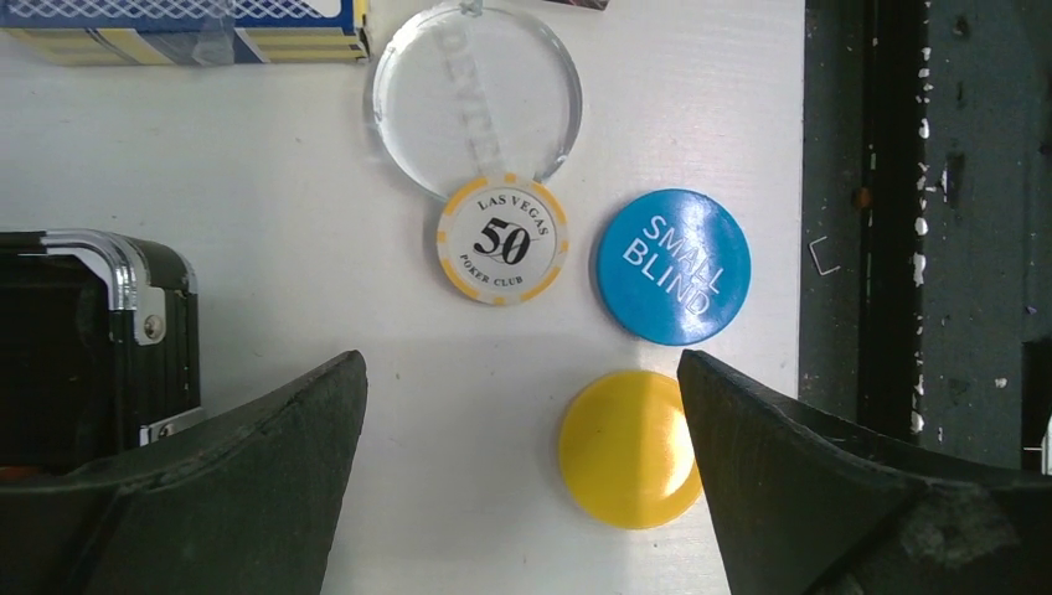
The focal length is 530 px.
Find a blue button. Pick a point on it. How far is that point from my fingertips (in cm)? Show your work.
Where the fingertips would meet: pixel (523, 362), depth ≈ 14.9 cm
Blue button: pixel (674, 263), depth ≈ 17.0 cm
Forward = object depth - fingertip depth = 17.0 - 14.9 = 2.1 cm
Right of the fingertips ≈ 4.8 cm
Down from the fingertips ≈ -2.9 cm
Total distance = √(forward² + right² + down²) = √(2.1² + 4.8² + (-2.9)²) = 6.0 cm
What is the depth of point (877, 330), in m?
0.193
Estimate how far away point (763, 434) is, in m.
0.097
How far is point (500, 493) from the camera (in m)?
0.168
